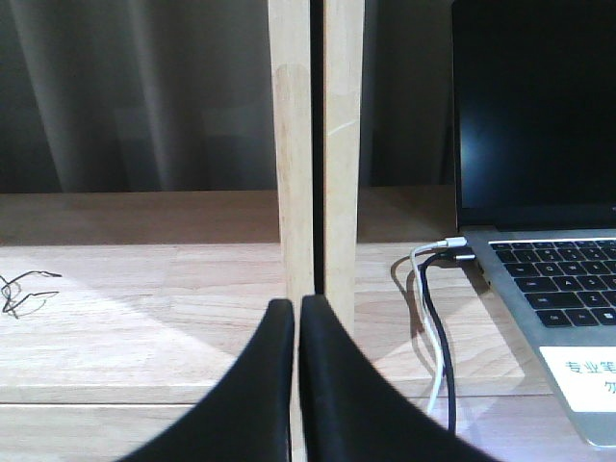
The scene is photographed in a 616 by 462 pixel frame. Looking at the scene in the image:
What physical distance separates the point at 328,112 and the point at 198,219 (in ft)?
1.07

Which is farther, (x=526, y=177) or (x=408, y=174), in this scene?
(x=408, y=174)

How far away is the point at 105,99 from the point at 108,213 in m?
0.17

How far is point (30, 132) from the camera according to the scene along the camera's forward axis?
0.64 m

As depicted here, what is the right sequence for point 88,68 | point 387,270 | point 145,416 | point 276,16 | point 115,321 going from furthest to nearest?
point 88,68 → point 387,270 → point 115,321 → point 145,416 → point 276,16

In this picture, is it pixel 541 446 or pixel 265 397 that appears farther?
pixel 541 446

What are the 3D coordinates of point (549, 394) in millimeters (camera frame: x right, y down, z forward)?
(166, 120, 317)

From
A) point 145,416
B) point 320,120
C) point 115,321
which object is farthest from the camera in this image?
point 115,321

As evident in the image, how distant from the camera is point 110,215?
1.783 ft

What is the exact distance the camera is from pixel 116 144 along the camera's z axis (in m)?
0.65

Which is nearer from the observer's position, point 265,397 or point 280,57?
point 265,397

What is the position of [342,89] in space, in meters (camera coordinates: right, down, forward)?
(0.021, -0.058, 0.226)

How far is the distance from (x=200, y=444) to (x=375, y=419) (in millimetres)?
24

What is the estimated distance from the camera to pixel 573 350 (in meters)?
0.32

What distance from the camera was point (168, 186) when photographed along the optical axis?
0.67 metres

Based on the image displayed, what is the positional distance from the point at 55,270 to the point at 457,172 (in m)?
0.38

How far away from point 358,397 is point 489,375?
0.28m

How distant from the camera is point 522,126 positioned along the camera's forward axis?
0.45 metres

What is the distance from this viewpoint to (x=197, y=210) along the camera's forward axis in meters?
0.55

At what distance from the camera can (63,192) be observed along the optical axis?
0.67 m

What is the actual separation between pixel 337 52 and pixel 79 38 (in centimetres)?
48.6

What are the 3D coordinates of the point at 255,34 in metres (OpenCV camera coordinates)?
(-0.052, -0.221, 0.594)

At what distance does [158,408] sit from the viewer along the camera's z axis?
1.061ft
